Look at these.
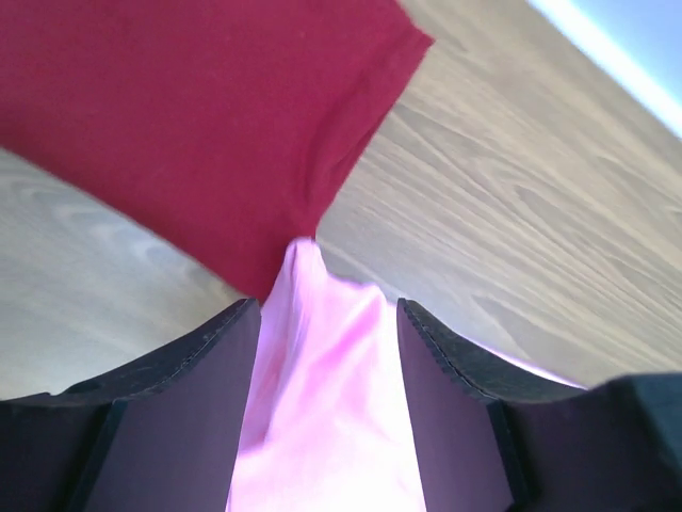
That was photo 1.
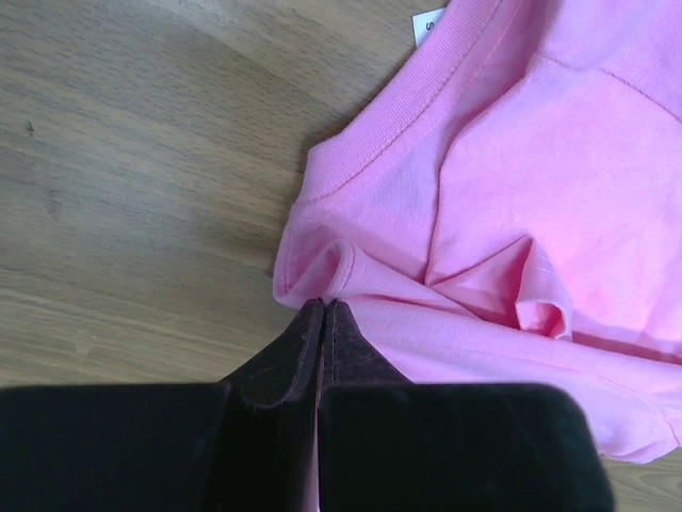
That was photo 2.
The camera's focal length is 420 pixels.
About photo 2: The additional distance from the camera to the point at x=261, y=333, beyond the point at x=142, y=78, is 5.2 centimeters.
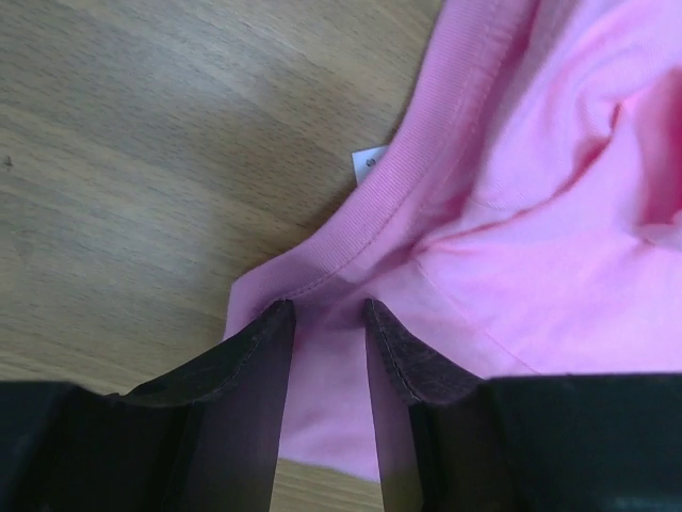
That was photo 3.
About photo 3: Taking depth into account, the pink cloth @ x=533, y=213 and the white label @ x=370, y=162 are 5.7 centimeters apart.
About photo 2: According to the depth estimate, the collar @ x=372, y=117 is 14.9 centimeters from the camera.
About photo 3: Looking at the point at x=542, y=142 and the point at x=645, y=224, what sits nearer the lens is the point at x=542, y=142.
